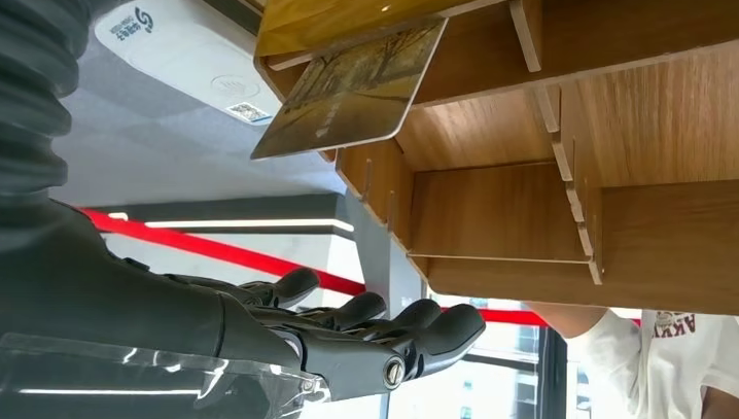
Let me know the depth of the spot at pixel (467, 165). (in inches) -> 10.2in or so.
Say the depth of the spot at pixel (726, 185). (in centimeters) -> Roughly 20.8cm from the viewpoint.
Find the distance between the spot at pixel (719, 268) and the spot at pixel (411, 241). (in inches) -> That's roughly 5.8in.
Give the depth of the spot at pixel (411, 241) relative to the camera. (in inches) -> Roughly 10.4in from the viewpoint.
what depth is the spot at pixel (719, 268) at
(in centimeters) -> I'd estimate 20.0cm.
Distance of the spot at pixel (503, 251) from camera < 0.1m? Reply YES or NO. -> NO
